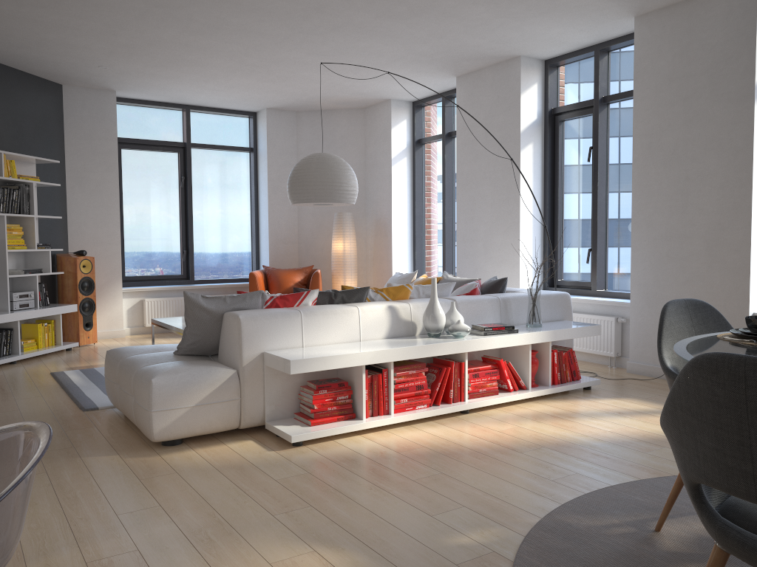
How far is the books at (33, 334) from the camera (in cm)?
675.8
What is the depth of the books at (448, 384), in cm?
435.3
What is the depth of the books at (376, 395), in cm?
407.0
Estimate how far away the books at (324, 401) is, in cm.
396.3
